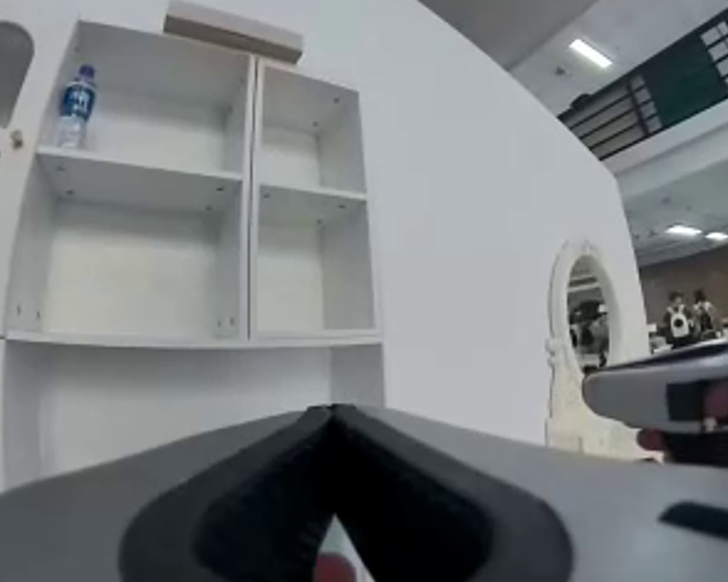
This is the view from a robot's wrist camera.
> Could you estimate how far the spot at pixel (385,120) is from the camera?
~116.8 centimetres
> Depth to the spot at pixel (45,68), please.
~45.6 centimetres
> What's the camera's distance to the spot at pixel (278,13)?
~102.0 centimetres
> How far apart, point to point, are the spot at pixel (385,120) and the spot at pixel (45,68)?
~98.9 centimetres
